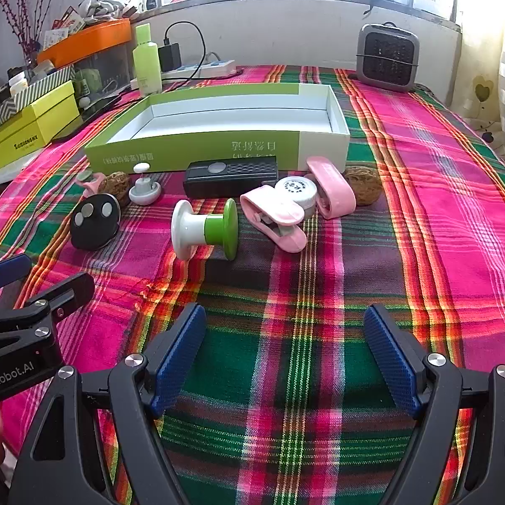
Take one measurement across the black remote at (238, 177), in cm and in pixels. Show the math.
Actual span ≈ 6.4 cm
Endpoints: (183, 181), (278, 175)
Span in the image = √((278 − 183)² + (181 − 175)²) = 95 px
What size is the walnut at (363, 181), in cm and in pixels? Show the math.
Actual span ≈ 2.8 cm
Endpoints: (356, 165), (374, 202)
Span in the image = √((374 − 356)² + (202 − 165)²) = 41 px
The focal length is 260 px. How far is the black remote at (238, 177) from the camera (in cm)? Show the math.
Depth = focal length × actual span / span in the image = 260 × 6.4 / 95 = 17.5 cm
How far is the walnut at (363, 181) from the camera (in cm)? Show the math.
Depth = focal length × actual span / span in the image = 260 × 2.8 / 41 = 17.8 cm
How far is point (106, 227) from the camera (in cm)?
14.6
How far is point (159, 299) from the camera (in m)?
0.126
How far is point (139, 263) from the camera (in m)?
0.141
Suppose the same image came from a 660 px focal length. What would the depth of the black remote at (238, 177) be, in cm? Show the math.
Depth = focal length × actual span / span in the image = 660 × 6.4 / 95 = 44.5 cm
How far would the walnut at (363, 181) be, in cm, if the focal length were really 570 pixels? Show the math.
Depth = focal length × actual span / span in the image = 570 × 2.8 / 41 = 38.9 cm
